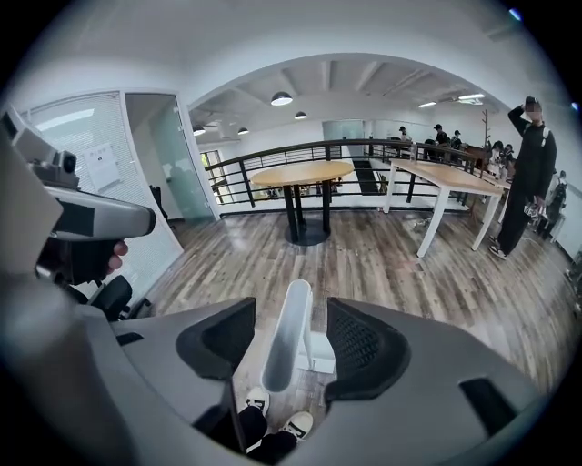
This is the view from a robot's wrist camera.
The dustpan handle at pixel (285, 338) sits 12cm from the camera.
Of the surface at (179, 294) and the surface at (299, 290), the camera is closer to the surface at (299, 290).
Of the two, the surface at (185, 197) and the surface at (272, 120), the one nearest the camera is the surface at (185, 197).
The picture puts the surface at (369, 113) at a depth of 474cm.
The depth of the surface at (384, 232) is 140cm.
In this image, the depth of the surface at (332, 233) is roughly 155cm.
